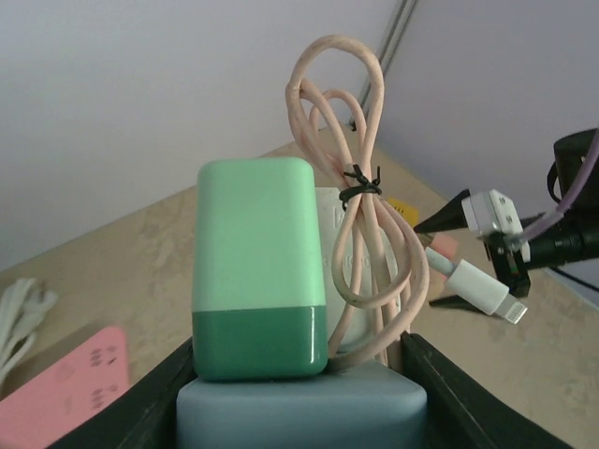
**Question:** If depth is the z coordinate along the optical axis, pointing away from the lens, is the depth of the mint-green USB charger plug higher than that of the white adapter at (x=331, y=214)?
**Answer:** no

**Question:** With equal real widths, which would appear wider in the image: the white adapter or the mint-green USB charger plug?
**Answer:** the mint-green USB charger plug

